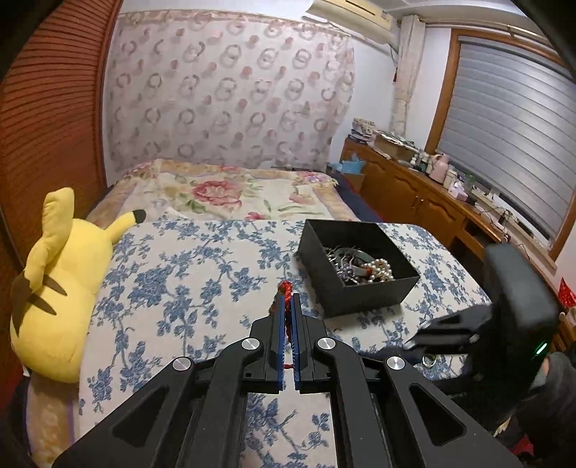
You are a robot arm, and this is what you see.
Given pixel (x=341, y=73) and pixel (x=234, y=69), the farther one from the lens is pixel (x=341, y=73).
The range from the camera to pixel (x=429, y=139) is 1.58 m.
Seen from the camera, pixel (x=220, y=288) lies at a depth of 0.25 m.
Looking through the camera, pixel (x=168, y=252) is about 0.28 m away.
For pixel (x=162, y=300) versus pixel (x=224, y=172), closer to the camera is pixel (x=162, y=300).
